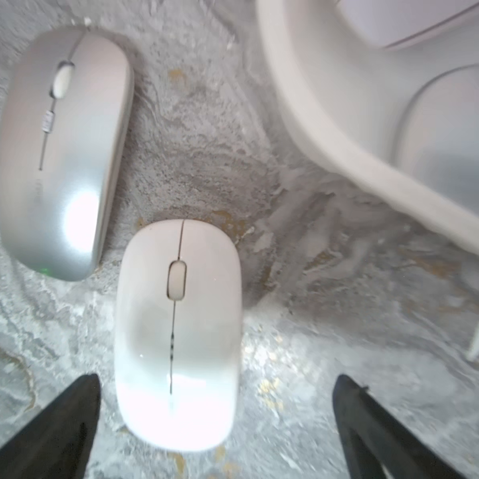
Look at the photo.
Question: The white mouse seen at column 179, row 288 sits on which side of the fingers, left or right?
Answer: left

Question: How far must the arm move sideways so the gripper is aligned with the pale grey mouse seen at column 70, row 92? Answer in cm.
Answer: 6.2 left

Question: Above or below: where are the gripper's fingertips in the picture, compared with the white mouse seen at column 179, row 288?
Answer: below

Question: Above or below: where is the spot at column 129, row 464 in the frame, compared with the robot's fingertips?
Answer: below

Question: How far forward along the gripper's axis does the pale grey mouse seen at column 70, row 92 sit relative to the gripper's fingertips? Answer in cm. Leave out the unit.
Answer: 6.2

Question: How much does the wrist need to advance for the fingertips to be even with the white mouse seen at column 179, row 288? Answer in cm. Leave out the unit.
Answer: 2.9

